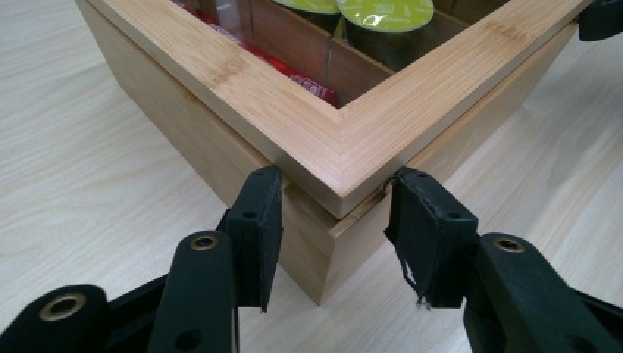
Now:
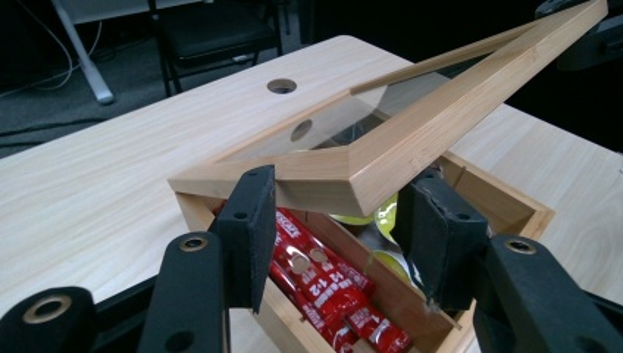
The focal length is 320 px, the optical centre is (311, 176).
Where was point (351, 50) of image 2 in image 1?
out of view
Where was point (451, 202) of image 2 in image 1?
on the gripper
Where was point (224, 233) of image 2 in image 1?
on the gripper
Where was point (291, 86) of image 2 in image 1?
out of view
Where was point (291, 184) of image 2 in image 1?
moved
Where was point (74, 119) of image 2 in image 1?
hidden
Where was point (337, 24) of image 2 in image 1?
out of view
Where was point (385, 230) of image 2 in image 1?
[351, 16]
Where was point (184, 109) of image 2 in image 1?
out of view
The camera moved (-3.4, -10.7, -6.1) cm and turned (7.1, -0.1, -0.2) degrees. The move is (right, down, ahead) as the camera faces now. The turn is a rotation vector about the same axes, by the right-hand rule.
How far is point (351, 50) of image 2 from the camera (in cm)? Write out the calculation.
Same point in image 1: out of view, so can't triangulate
Depth ≈ 63.6 cm
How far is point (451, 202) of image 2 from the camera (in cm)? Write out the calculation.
Same point in image 1: it moves with the camera, so can't triangulate
Depth ≈ 8.0 cm
